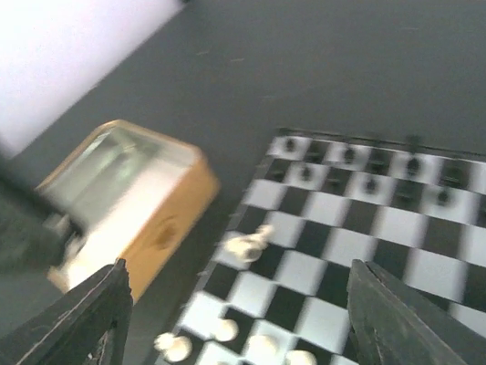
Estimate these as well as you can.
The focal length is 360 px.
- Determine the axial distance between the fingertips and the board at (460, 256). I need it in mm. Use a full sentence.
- The fingertips would draw even with the board at (460, 256) after a forward move of 135 millimeters.
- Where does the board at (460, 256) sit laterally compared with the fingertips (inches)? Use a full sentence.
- With respect to the gripper tips, the lateral displacement of the board at (460, 256) is 7 inches right.
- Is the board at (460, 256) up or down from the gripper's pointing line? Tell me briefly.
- Shift down.
